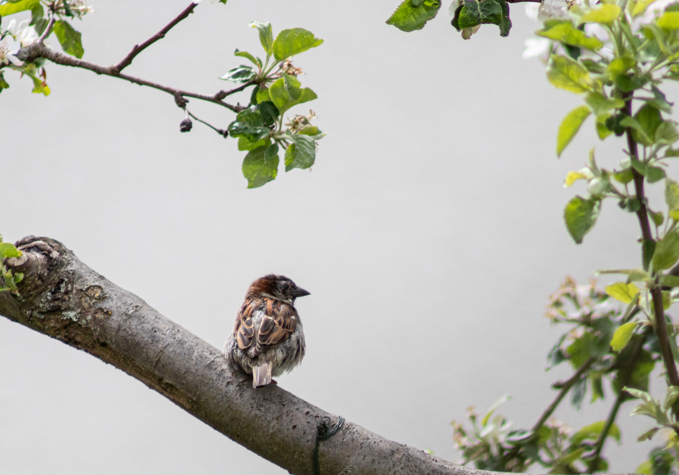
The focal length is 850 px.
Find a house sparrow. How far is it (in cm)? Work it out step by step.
Position in the image: (268, 330)
Edges: (254, 386), (279, 275)
Span in the image = √((279 - 254)² + (386 - 275)²) = 114 px
True span ≈ 12.0 cm
Depth = focal length · true span / span in the image = 850 · 12.0 / 114 = 89.5 cm
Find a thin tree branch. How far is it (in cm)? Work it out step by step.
Position in the image: (108, 71)
Edges: (20, 51), (244, 108)
Span in the image = √((244 - 20)² + (108 - 51)²) = 231 px
True span ≈ 21.2 cm
Depth = focal length · true span / span in the image = 850 · 21.2 / 231 = 78.0 cm
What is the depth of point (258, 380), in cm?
71.5
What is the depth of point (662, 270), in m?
0.551
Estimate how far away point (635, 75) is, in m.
0.518
